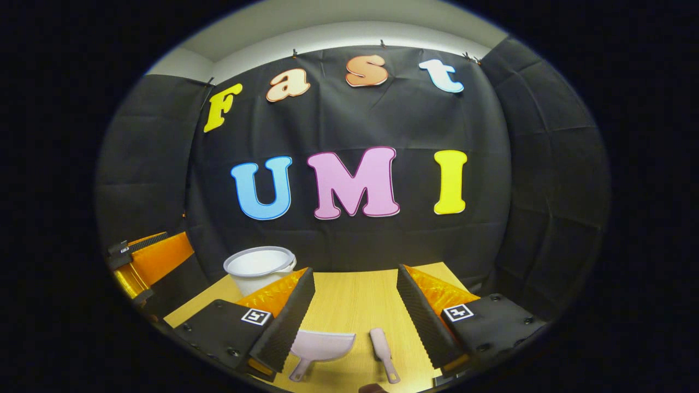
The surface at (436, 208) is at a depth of 462 millimetres.
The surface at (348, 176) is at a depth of 433 millimetres.
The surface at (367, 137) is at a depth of 417 millimetres.
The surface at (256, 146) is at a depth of 432 millimetres.
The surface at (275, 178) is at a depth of 448 millimetres.
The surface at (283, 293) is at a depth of 99 millimetres.
